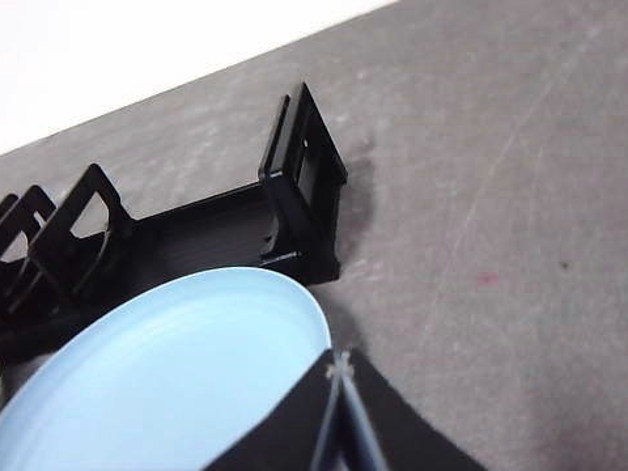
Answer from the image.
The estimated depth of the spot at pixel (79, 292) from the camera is 0.397 meters.
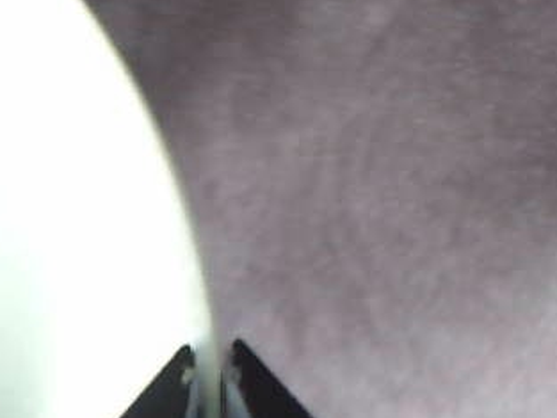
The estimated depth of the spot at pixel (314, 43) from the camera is 0.250 meters.
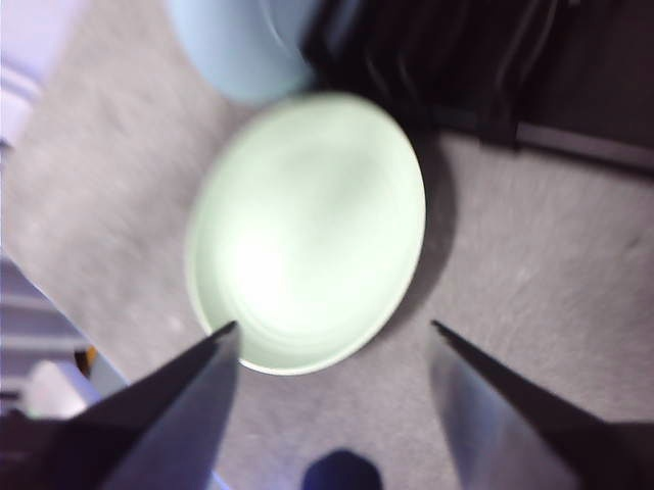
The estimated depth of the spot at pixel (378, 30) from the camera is 0.268 meters.
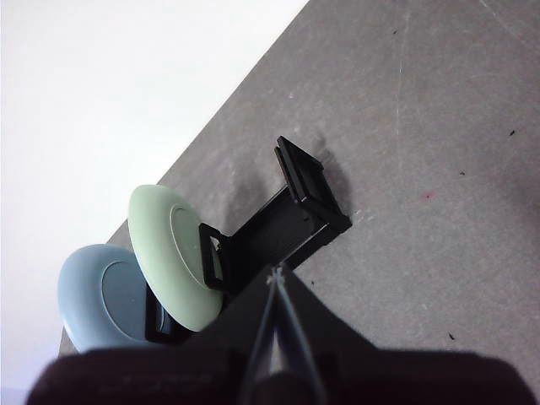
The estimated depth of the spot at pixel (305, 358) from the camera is 0.081 meters.
